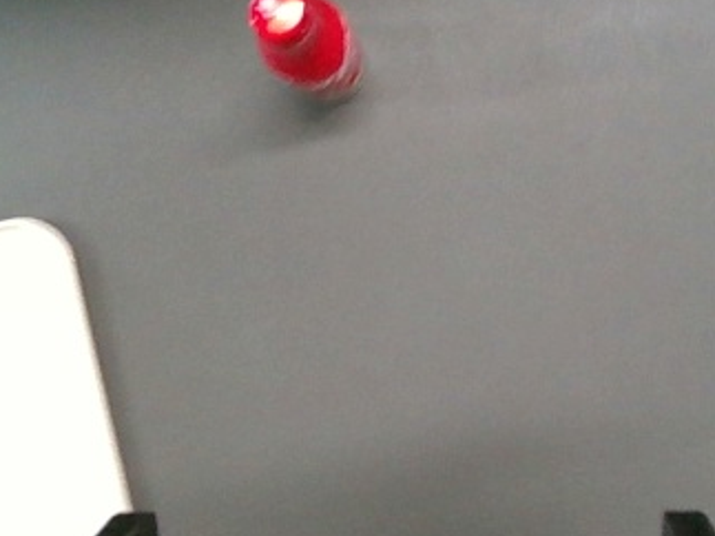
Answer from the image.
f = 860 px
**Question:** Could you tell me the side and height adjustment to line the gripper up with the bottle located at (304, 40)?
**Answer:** left: 6.7 centimetres; up: 11.3 centimetres

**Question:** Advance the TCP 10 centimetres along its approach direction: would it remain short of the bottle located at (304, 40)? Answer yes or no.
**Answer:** yes

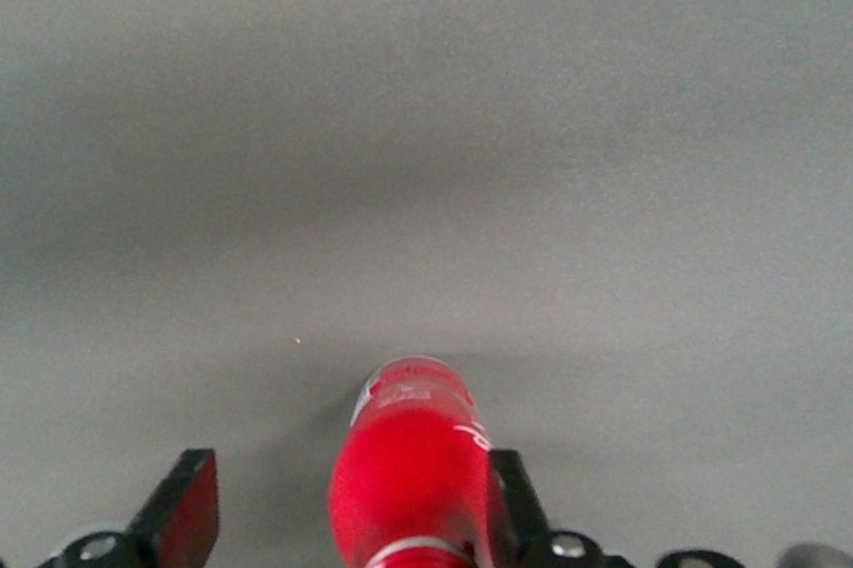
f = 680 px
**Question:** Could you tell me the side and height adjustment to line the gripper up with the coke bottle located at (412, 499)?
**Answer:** right: 1.6 centimetres; down: 0.7 centimetres

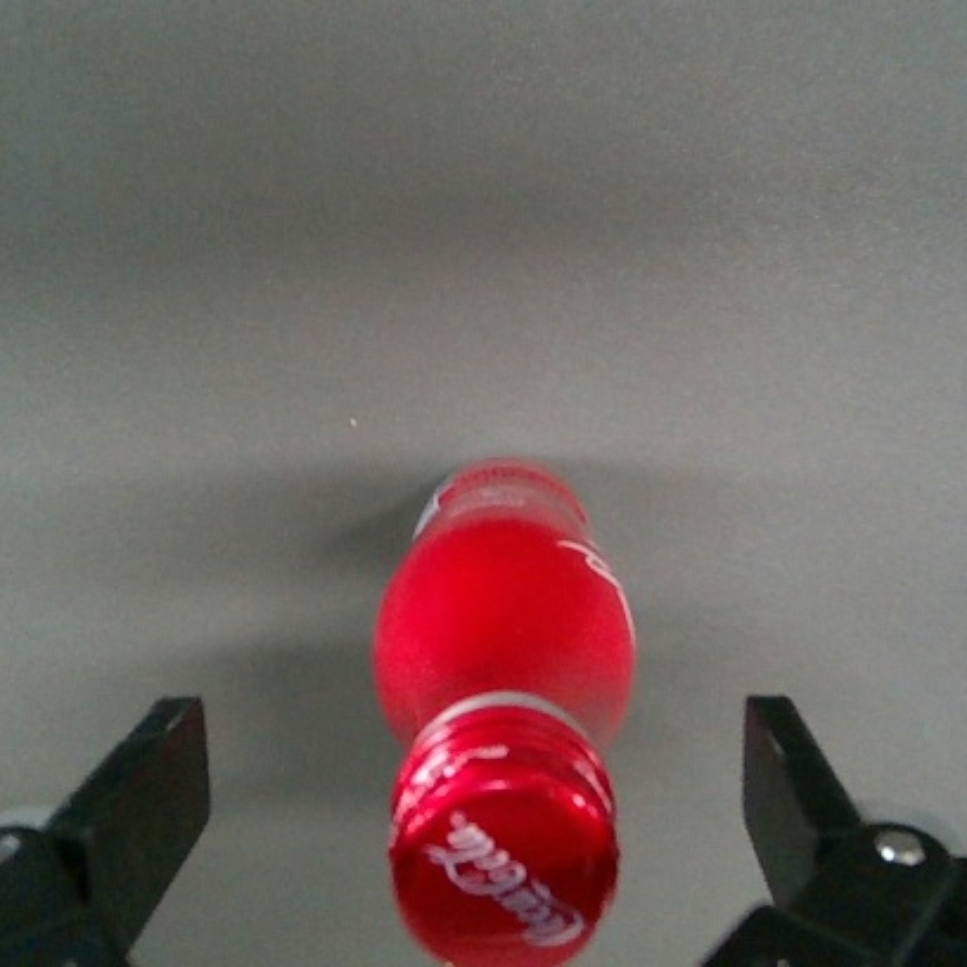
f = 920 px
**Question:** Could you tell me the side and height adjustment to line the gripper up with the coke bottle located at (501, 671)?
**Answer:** right: 0.6 centimetres; up: 1.1 centimetres

